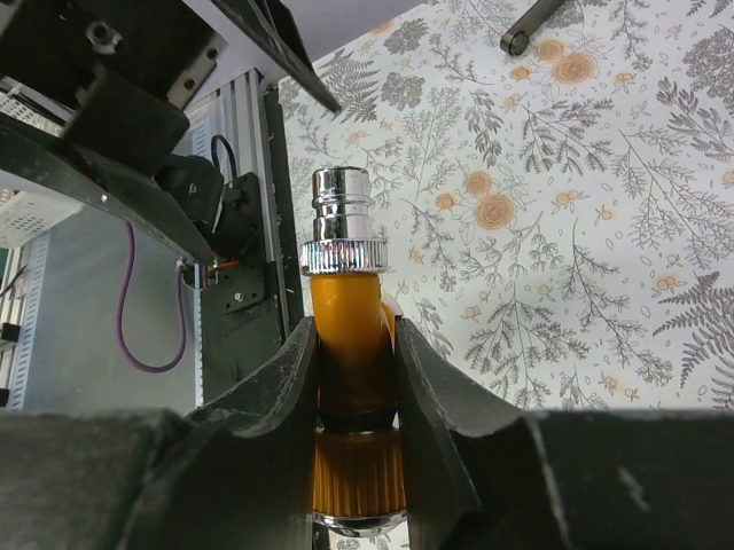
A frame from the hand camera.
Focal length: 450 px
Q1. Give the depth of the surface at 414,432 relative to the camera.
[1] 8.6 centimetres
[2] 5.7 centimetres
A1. [1] 8.6 centimetres

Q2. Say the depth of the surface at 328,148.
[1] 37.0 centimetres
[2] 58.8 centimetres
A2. [2] 58.8 centimetres

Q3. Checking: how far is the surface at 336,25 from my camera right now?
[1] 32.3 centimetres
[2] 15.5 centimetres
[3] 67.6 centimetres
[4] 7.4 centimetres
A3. [3] 67.6 centimetres

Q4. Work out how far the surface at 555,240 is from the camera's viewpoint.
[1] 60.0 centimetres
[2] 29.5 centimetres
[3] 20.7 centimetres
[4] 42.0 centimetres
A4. [4] 42.0 centimetres

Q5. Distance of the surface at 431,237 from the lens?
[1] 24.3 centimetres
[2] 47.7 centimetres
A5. [2] 47.7 centimetres

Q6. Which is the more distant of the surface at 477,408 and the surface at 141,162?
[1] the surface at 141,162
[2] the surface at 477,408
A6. [1] the surface at 141,162

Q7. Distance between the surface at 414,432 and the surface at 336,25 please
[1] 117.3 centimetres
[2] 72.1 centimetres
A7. [2] 72.1 centimetres

